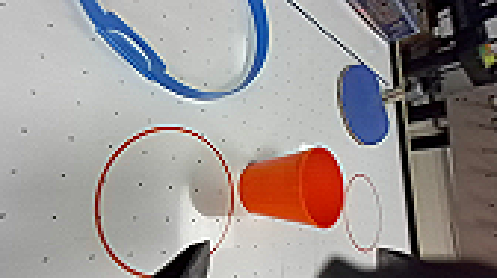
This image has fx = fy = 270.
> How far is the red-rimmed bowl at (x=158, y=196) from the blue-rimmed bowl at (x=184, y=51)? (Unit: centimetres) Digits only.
13.7
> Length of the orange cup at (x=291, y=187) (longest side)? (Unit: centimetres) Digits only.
9.6
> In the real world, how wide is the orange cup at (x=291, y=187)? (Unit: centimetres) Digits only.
5.4
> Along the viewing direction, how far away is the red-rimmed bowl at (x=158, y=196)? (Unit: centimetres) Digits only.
21.7
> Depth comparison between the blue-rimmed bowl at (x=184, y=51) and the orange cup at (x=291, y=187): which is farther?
blue-rimmed bowl
